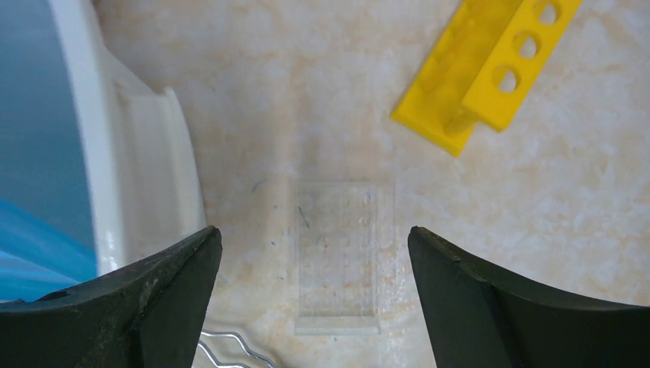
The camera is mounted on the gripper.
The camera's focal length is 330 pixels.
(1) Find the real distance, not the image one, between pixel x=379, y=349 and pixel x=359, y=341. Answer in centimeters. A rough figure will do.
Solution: 2cm.
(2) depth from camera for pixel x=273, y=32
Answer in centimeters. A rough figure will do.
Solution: 34cm.
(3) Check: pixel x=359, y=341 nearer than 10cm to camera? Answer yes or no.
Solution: No.
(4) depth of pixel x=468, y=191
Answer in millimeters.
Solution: 328mm.
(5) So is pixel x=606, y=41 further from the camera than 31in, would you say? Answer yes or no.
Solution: No.
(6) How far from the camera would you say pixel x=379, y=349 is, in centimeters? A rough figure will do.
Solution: 31cm.
